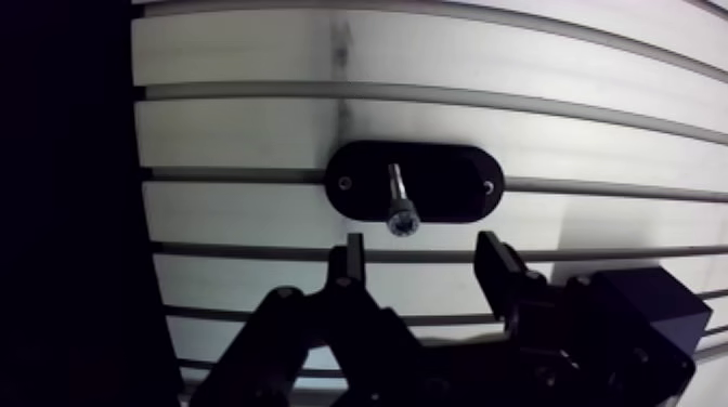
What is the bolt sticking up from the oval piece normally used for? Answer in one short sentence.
It is normally used to fasten parts together.
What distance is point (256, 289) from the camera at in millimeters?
263
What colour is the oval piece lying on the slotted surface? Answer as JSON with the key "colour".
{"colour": "black"}
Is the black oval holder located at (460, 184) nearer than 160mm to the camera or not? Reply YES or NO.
NO.
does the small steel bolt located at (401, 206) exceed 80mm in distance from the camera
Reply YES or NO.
YES.
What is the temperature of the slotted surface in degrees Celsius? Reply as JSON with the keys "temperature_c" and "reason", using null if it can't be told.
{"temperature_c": null, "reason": "A photo can't show how warm or cold the surface is."}
